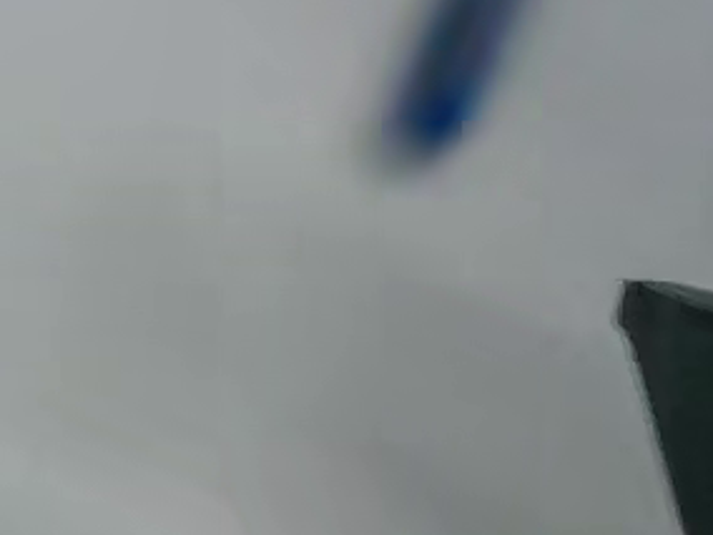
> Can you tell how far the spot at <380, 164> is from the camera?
0.191 metres.
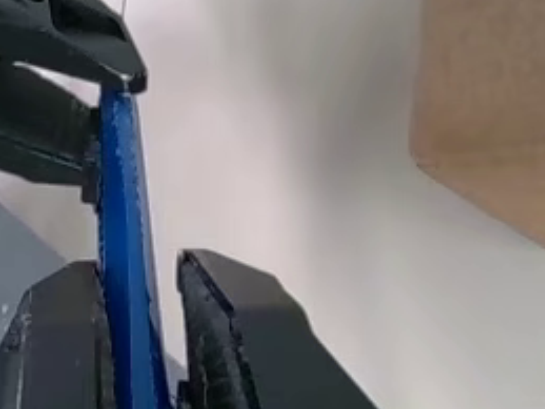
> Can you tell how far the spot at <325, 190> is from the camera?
0.224 metres.
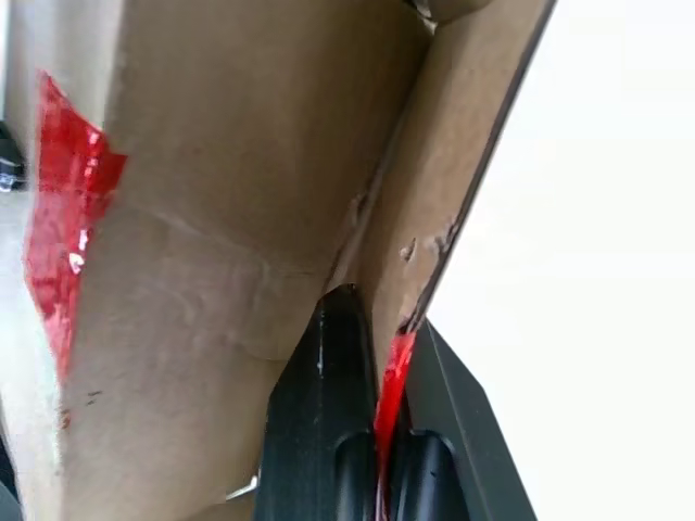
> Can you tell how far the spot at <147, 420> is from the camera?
0.091 metres.
